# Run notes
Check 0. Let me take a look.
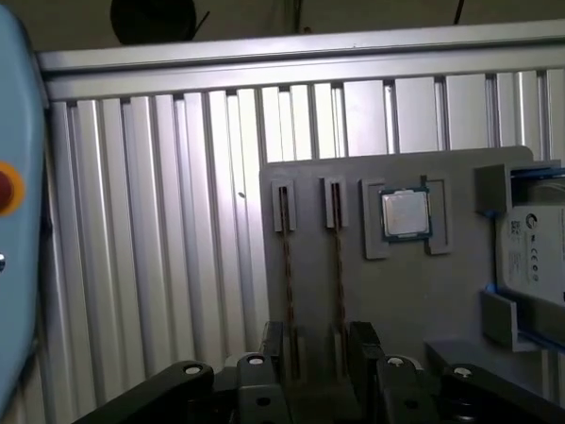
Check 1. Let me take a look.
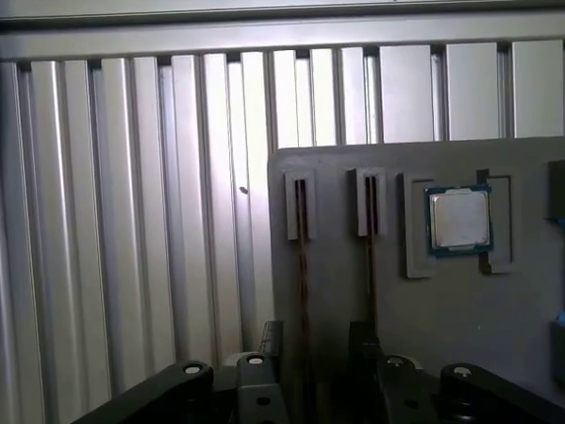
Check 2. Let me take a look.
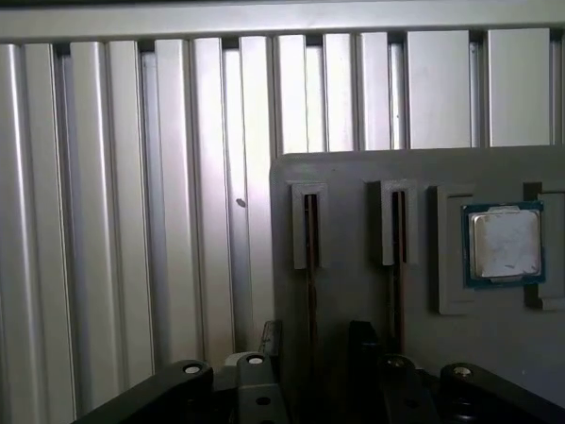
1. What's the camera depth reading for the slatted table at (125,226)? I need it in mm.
Around 179 mm.
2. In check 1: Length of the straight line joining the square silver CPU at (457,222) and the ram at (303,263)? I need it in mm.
Around 87 mm.
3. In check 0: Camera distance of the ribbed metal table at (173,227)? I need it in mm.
Around 283 mm.
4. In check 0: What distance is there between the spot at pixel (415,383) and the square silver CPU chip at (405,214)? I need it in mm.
Around 184 mm.
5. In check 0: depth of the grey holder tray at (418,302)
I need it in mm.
Around 279 mm.
